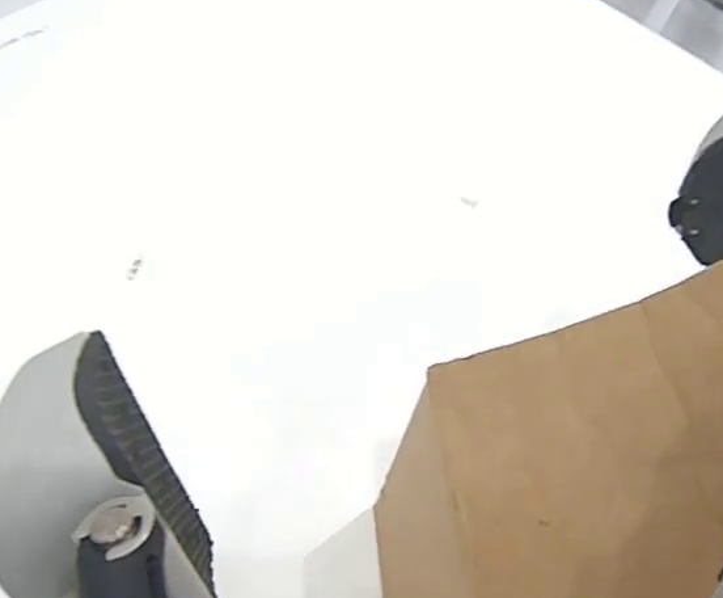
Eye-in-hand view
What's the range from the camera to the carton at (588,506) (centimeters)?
12.1 centimeters
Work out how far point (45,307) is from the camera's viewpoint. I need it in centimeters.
24.1 centimeters
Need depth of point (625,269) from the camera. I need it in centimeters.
31.7 centimeters
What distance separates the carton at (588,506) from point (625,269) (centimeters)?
22.4 centimeters
